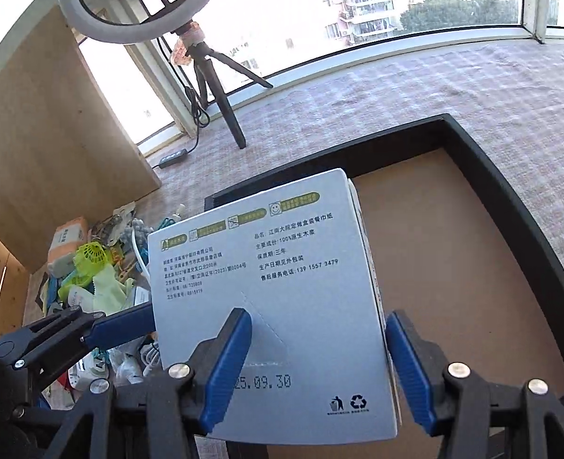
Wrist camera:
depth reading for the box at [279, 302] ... 116 mm
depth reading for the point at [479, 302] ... 212 mm
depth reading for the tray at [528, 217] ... 188 mm
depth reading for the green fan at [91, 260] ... 394 mm
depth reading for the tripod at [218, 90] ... 403 mm
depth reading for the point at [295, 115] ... 455 mm
